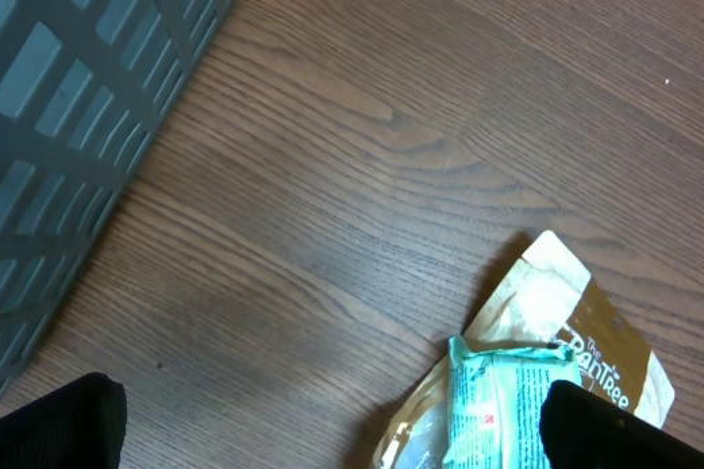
[request] If the hand keeps moving straight where it points, how far until the fingertips are level with the teal packet in inches? A rough figure will do. Leave out the unit.
[reply] 5
[request] Please say whether the teal packet lies to the right of the robot's hand.
[reply] Yes.
